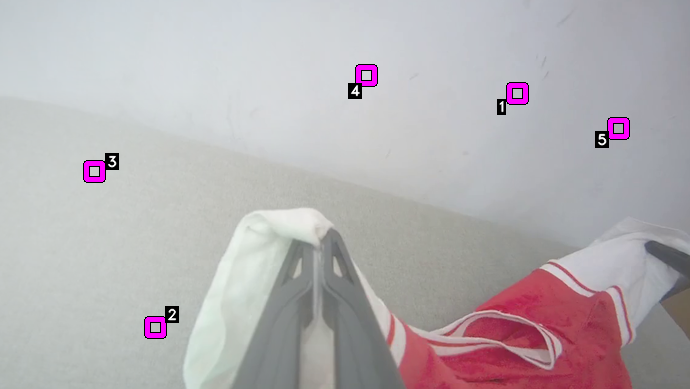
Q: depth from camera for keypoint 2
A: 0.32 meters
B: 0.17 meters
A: B
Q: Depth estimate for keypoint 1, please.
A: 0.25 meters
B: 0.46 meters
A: B
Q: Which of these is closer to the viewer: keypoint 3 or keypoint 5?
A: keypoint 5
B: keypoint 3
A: B
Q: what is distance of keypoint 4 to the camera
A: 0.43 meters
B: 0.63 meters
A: A
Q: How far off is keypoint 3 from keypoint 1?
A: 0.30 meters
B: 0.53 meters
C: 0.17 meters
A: B
